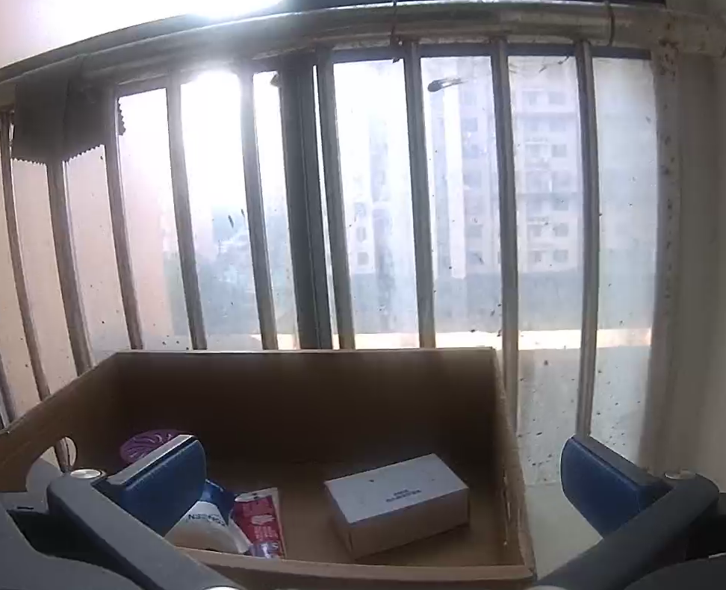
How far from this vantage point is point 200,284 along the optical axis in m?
0.826

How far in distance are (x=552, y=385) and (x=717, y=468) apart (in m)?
0.294

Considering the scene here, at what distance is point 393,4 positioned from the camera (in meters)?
0.646

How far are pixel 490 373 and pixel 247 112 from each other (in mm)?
516

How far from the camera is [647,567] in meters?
0.062

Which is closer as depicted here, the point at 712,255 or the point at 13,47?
the point at 712,255

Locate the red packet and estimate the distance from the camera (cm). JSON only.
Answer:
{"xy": [259, 519], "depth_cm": 39.8}

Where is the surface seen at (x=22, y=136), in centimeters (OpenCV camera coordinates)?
(-54.8, -25.6, 75.0)

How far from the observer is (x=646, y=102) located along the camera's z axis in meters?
0.667

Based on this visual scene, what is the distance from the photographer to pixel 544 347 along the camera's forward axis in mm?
763

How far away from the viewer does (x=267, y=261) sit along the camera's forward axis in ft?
2.602

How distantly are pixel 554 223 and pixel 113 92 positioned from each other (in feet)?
2.249

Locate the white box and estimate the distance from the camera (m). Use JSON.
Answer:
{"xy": [397, 504], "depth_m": 0.371}

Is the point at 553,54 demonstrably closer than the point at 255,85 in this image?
Yes

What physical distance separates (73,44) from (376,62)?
0.549m

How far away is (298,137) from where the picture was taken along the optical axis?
2.490 feet

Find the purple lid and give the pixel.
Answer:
[151, 444]

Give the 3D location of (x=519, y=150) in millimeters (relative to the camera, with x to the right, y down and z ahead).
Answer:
(205, -192, 700)

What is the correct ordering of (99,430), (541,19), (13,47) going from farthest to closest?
(13,47) → (541,19) → (99,430)

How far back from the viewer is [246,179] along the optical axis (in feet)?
2.512
